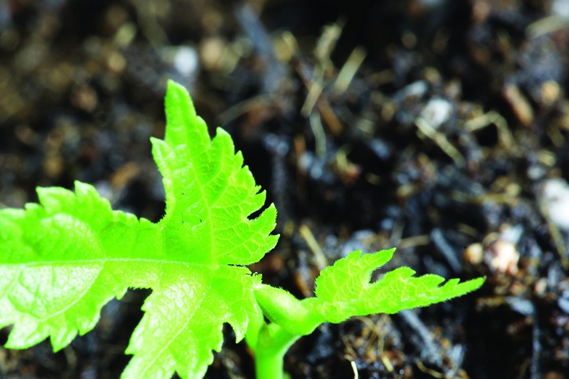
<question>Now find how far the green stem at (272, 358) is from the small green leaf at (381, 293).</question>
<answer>0.5 inches</answer>
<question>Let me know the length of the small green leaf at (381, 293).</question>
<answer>0.5 inches</answer>
